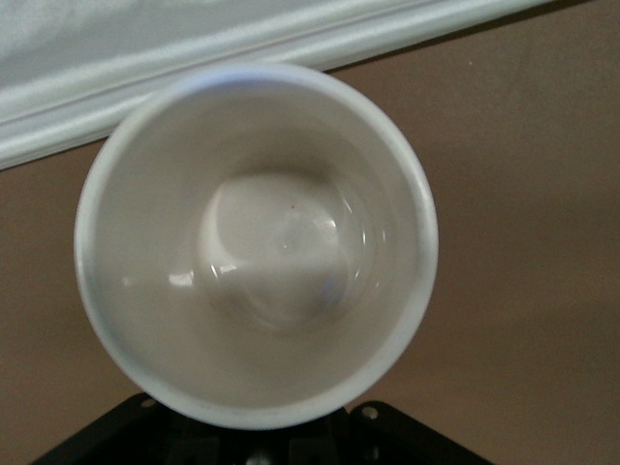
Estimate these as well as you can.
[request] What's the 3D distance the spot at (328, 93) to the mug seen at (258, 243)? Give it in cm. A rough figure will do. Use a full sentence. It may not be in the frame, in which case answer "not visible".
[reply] The direct distance between the spot at (328, 93) and the mug seen at (258, 243) works out to 10 centimetres.
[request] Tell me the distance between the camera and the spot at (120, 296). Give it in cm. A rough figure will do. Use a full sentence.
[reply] The spot at (120, 296) sits 10 centimetres from the camera.
